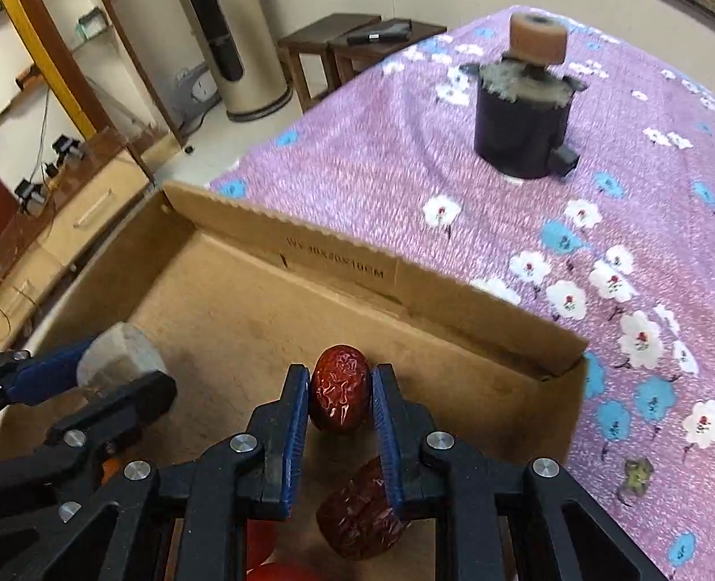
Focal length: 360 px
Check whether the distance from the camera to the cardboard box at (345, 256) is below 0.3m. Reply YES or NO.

YES

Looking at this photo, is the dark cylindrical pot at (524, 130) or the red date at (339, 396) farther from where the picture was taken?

the dark cylindrical pot

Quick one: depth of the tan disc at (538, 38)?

0.129m

